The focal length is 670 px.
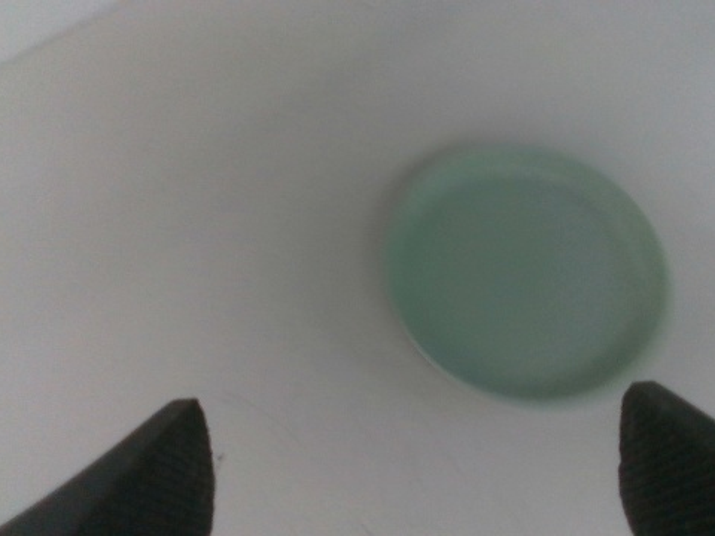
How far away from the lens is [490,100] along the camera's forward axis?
0.550 metres

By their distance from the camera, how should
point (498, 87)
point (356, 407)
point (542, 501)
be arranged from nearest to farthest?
point (542, 501)
point (356, 407)
point (498, 87)

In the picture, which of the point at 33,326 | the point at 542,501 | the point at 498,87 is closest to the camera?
the point at 542,501

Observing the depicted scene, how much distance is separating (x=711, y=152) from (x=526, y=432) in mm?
278

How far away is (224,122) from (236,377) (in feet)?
0.704

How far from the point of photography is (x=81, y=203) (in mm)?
511

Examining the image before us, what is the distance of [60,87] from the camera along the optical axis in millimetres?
568

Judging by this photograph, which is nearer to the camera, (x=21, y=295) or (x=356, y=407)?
(x=356, y=407)

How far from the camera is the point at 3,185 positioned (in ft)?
1.708

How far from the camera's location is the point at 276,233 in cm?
49.2

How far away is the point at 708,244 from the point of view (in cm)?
47.4

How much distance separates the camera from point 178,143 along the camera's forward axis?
0.536 metres

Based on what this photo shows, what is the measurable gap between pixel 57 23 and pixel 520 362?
0.461 m

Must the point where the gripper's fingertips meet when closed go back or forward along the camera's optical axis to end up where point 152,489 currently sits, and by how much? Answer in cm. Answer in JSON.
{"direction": "back", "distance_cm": 2.3}

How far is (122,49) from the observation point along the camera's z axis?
588 millimetres

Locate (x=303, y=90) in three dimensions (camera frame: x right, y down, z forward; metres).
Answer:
(-0.044, -0.147, 0.561)

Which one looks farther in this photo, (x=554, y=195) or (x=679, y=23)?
(x=679, y=23)

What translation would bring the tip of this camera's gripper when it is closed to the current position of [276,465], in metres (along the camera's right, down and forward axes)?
(-0.061, 0.090, 0.295)

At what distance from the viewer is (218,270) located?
47.9 centimetres

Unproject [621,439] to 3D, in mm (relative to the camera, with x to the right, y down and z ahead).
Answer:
(46, 30, 115)

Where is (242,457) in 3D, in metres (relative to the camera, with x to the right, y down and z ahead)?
(-0.070, 0.115, 0.416)

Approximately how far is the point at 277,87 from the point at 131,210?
0.513 feet

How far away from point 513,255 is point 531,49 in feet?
0.707

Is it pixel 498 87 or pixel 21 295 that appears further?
pixel 498 87

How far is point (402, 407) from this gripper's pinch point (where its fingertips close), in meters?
0.314

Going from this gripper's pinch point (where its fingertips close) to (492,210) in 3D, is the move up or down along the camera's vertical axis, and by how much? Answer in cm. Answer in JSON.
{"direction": "up", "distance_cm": 7.1}

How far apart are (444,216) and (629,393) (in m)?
0.378
